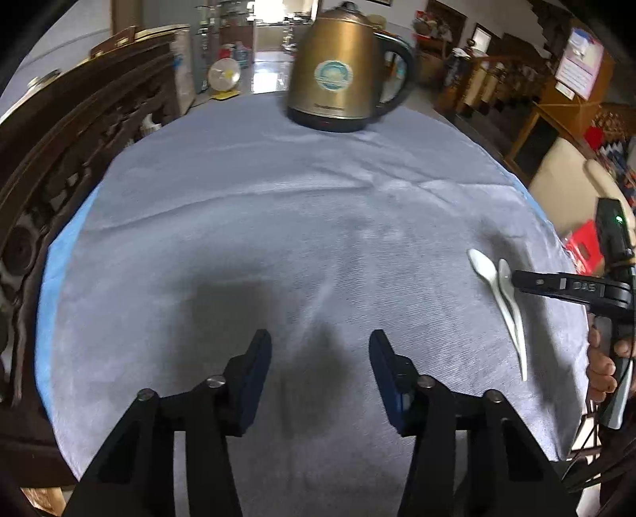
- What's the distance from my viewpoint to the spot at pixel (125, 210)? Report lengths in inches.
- 8.7in, roughly.
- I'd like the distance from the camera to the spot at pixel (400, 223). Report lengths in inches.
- That's 10.0in.
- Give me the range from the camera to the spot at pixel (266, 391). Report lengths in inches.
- About 6.1in.
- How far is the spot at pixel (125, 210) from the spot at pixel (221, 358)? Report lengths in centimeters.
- approx 22.0cm
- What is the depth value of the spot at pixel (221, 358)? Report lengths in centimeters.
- Close to 16.2cm.
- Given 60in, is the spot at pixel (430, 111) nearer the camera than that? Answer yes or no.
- No.
